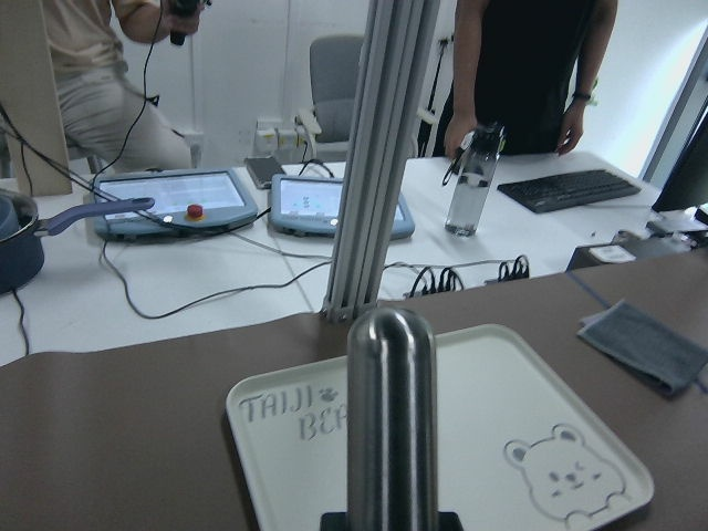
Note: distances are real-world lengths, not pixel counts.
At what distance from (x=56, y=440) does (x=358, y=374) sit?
1.568 feet

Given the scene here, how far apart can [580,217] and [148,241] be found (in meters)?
1.06

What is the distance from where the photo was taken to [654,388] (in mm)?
694

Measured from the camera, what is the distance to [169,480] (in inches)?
18.33

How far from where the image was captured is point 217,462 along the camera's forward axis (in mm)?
489

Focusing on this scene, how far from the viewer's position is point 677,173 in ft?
3.22

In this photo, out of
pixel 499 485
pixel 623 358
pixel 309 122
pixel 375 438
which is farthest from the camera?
pixel 309 122

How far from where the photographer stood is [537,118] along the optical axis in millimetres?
1489

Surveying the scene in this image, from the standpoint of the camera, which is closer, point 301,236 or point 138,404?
point 138,404

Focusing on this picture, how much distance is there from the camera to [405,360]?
0.376 feet

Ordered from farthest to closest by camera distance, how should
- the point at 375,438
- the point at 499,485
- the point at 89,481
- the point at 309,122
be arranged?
the point at 309,122
the point at 499,485
the point at 89,481
the point at 375,438

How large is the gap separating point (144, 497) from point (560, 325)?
620 mm

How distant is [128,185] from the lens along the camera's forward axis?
1098 mm

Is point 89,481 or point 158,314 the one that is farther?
point 158,314

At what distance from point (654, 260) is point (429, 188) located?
22.19 inches

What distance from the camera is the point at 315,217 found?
1093mm

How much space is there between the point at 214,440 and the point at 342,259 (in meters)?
0.24

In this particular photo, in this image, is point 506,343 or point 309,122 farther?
point 309,122

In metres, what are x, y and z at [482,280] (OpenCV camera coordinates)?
(0.255, 0.024, 1.025)

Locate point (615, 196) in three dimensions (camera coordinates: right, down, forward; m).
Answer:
(0.745, -0.207, 1.469)

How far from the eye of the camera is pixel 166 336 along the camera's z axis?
30.66 inches

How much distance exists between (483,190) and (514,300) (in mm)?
317

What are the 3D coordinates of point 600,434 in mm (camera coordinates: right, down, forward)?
(290, 196, 607)
